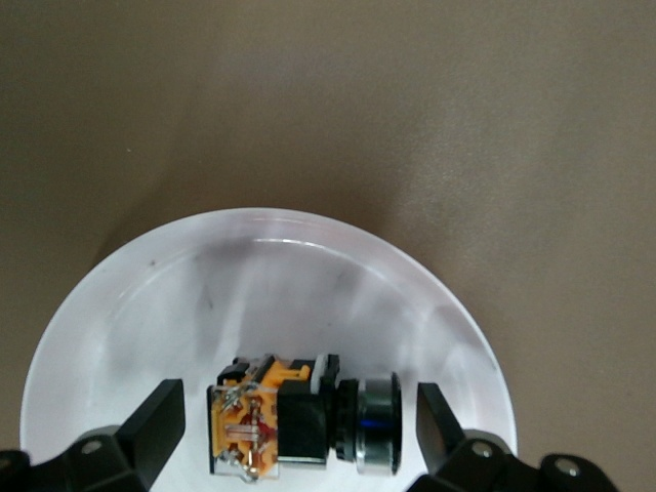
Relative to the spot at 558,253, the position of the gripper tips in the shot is lower.
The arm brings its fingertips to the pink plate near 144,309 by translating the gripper 6.3cm to the left, 3.6cm up and 0.3cm back.
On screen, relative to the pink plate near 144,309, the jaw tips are lower.
